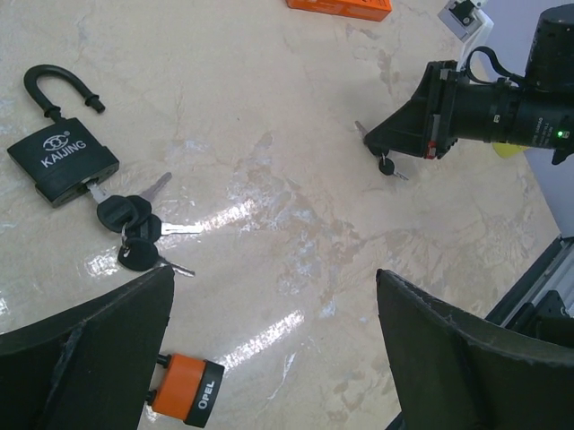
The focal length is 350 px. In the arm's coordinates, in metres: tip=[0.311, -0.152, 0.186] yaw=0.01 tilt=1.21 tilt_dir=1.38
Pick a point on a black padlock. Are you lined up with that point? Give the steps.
Black padlock: at (63, 157)
Spot straight below the gripper: (185, 303)
Offset right in the picture ≈ -0.103 m
Offset up in the picture ≈ 0.097 m
Picture right, in the arm's axes = (cos(yaw), sin(yaw)) = (cos(0.01), sin(0.01)) = (1.000, 0.010)
Picture up, in the arm's axes = (-sin(yaw), cos(yaw)) = (-0.010, 1.000)
Move = offset right · picture right + offset up · picture up = -0.103 · (1.000, 0.010) + 0.097 · (-0.010, 1.000) = (-0.104, 0.096) m
New position = tip + move = (0.311, -0.152) + (-0.104, 0.096) = (0.207, -0.056) m
Length of the move = √((-0.104)² + 0.096²) = 0.142 m
Lined up (within 0.02 m)? 0.142 ≥ 0.02, so no
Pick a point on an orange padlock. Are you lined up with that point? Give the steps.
Orange padlock: at (186, 394)
Spot straight below the gripper: (185, 303)
Offset right in the picture ≈ 0.001 m
Offset up in the picture ≈ -0.067 m
Picture right, in the arm's axes = (cos(yaw), sin(yaw)) = (cos(0.01), sin(0.01)) = (1.000, 0.010)
Picture up, in the arm's axes = (-sin(yaw), cos(yaw)) = (-0.010, 1.000)
Move = offset right · picture right + offset up · picture up = 0.001 · (1.000, 0.010) + (-0.067) · (-0.010, 1.000) = (0.002, -0.067) m
New position = tip + move = (0.311, -0.152) + (0.002, -0.067) = (0.313, -0.219) m
Length of the move = √(0.002² + (-0.067)²) = 0.067 m
Lined up (within 0.02 m)? 0.067 ≥ 0.02, so no
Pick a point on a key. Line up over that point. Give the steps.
Key: at (386, 165)
Spot straight below the gripper: (185, 303)
Offset right in the picture ≈ 0.237 m
Offset up in the picture ≈ 0.182 m
Picture right, in the arm's axes = (cos(yaw), sin(yaw)) = (cos(0.01), sin(0.01)) = (1.000, 0.010)
Picture up, in the arm's axes = (-sin(yaw), cos(yaw)) = (-0.010, 1.000)
Move = offset right · picture right + offset up · picture up = 0.237 · (1.000, 0.010) + 0.182 · (-0.010, 1.000) = (0.235, 0.184) m
New position = tip + move = (0.311, -0.152) + (0.235, 0.184) = (0.546, 0.032) m
Length of the move = √(0.235² + 0.184²) = 0.298 m
Already lined up (within 0.02 m)? 0.298 ≥ 0.02, so no
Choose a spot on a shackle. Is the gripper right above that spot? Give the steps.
Shackle: at (40, 71)
Spot straight below the gripper: (185, 303)
Offset right in the picture ≈ -0.132 m
Offset up in the picture ≈ 0.172 m
Picture right, in the arm's axes = (cos(yaw), sin(yaw)) = (cos(0.01), sin(0.01)) = (1.000, 0.010)
Picture up, in the arm's axes = (-sin(yaw), cos(yaw)) = (-0.010, 1.000)
Move = offset right · picture right + offset up · picture up = -0.132 · (1.000, 0.010) + 0.172 · (-0.010, 1.000) = (-0.134, 0.171) m
New position = tip + move = (0.311, -0.152) + (-0.134, 0.171) = (0.177, 0.019) m
Length of the move = √((-0.134)² + 0.171²) = 0.217 m
Lined up (within 0.02 m)? 0.217 ≥ 0.02, so no
